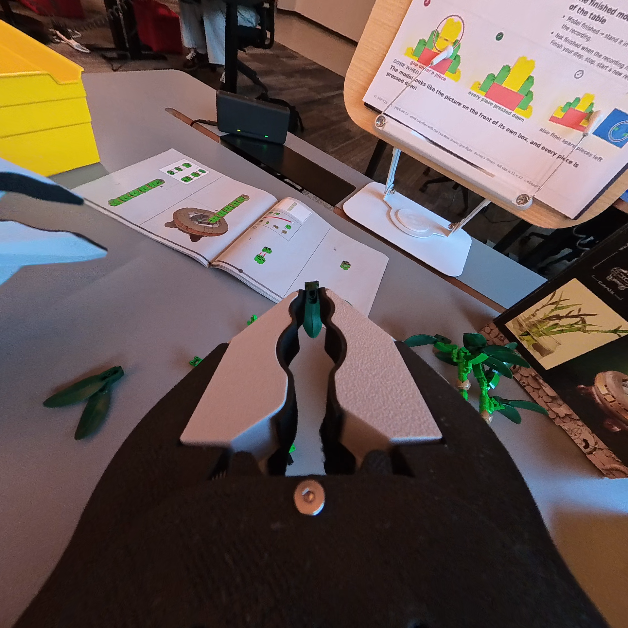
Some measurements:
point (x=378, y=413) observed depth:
70 mm
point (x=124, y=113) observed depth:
443 mm
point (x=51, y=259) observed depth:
170 mm
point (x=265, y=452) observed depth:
72 mm
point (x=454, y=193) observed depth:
2351 mm
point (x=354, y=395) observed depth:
75 mm
